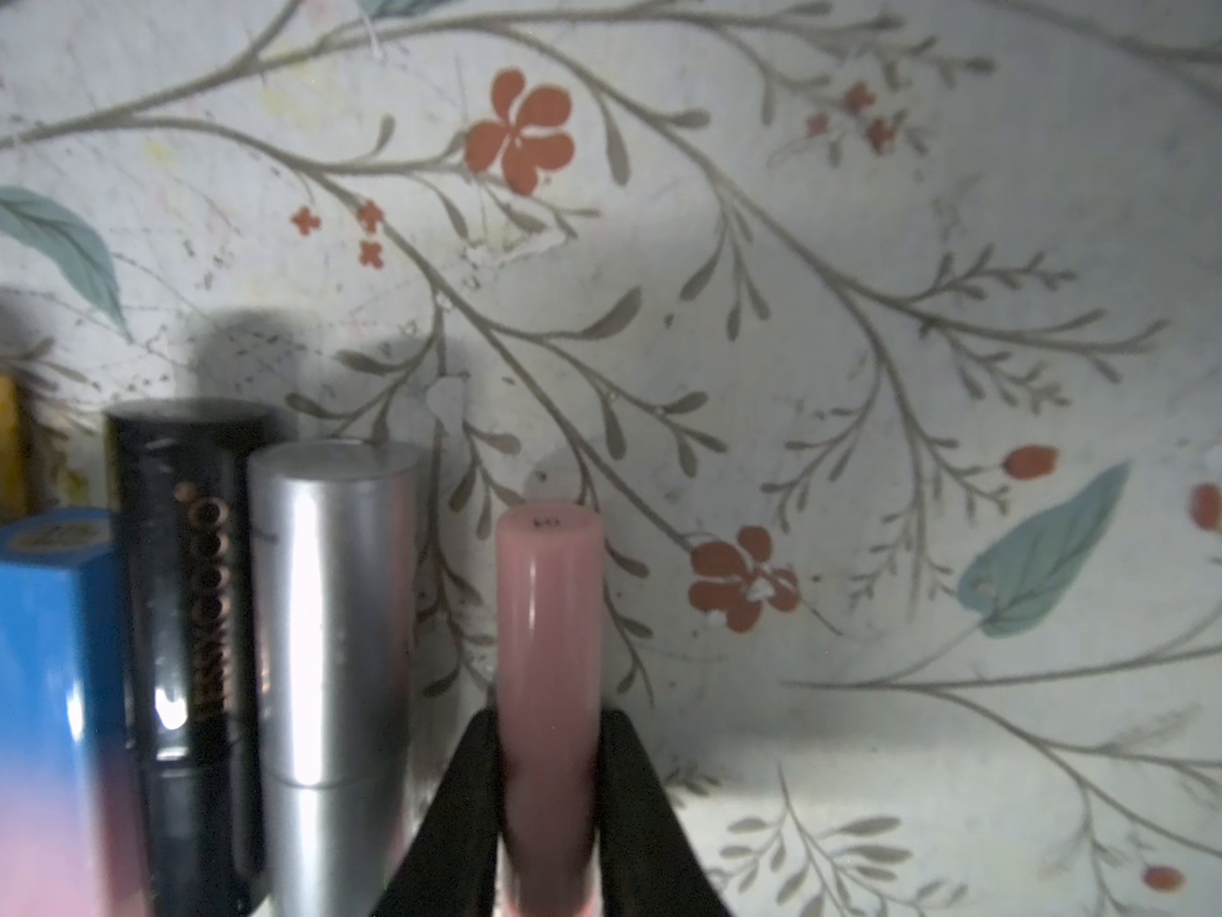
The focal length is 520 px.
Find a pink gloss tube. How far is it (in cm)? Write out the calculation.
Location: (560, 778)
Edge pixels: (497, 710), (599, 710)
Apparent span = 599 − 497 = 102 px
Real span ≈ 1.6 cm
Depth = focal length × real span / apparent span = 520 × 1.6 / 102 = 8.2 cm
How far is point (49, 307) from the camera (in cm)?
8.3
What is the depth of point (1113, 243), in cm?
7.8
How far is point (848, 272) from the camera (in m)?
0.079
